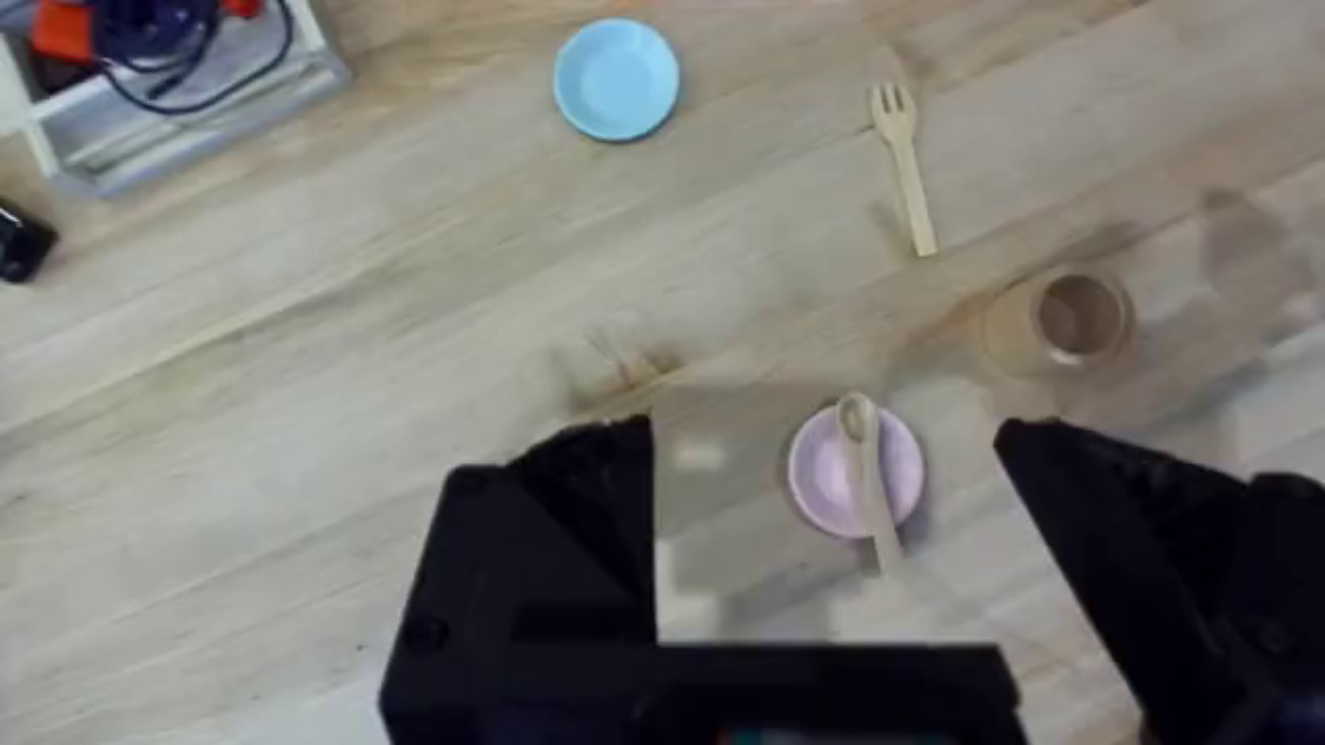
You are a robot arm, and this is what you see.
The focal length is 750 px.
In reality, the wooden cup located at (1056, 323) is 5 centimetres wide.
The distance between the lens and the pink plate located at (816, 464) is 45 centimetres.
